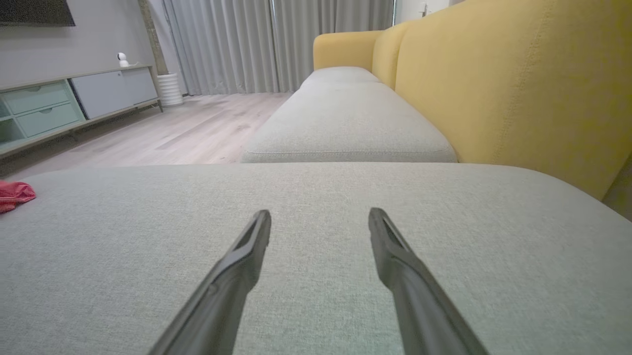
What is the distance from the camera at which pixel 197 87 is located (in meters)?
3.60

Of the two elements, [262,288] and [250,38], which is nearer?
[262,288]

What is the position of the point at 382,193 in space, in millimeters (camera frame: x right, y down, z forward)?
(86, -6, 318)

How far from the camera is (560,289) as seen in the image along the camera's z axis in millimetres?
191

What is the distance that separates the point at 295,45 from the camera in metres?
3.21

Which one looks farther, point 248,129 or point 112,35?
point 112,35

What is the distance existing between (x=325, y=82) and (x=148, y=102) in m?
2.10

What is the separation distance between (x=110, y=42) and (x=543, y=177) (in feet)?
11.39

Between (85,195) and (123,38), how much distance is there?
10.438ft

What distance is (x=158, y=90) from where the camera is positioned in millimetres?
2650

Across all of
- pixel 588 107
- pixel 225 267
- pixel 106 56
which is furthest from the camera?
pixel 106 56

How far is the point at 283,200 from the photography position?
307 millimetres

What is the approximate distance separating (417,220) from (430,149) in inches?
14.66

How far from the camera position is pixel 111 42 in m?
2.33

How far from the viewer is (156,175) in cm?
40.8

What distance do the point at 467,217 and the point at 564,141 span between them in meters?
0.38

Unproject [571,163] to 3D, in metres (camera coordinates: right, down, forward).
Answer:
(0.513, -0.069, 0.469)

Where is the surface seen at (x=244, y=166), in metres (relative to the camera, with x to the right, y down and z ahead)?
(-0.127, -0.055, 0.432)

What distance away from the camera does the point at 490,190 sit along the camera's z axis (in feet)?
1.07

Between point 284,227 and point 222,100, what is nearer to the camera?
point 284,227

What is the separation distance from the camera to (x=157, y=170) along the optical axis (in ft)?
1.43

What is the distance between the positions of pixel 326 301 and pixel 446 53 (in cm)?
82.7

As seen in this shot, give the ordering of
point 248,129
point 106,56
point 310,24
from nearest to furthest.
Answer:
point 248,129, point 106,56, point 310,24
